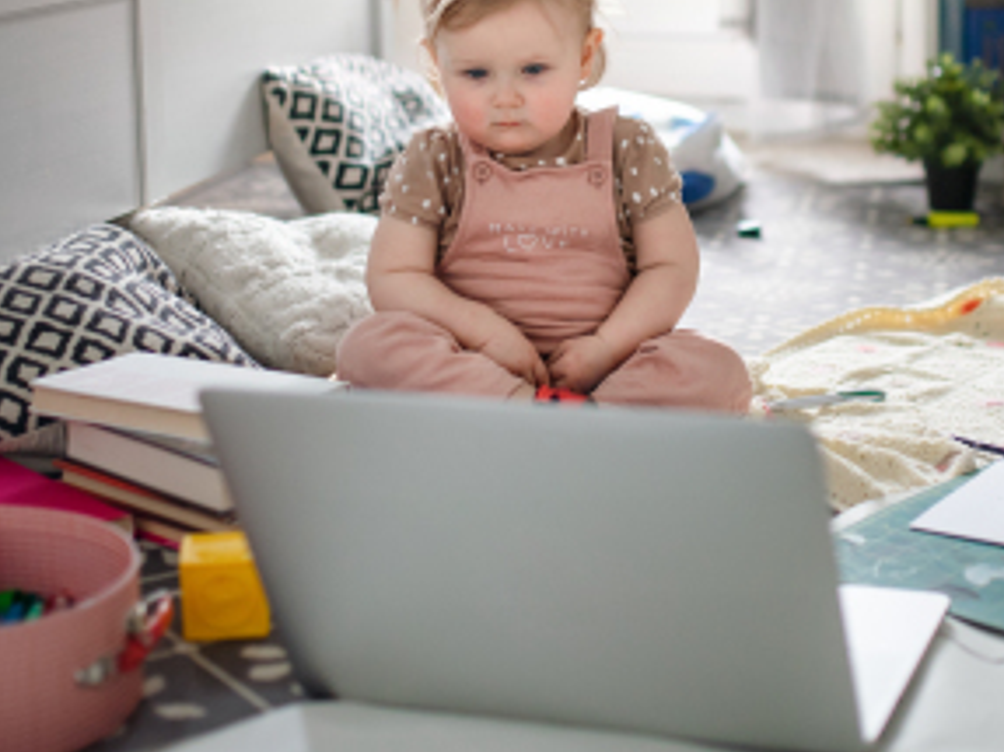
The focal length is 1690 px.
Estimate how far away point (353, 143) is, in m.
2.266
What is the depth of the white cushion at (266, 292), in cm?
181.1
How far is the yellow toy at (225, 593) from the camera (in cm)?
119.4
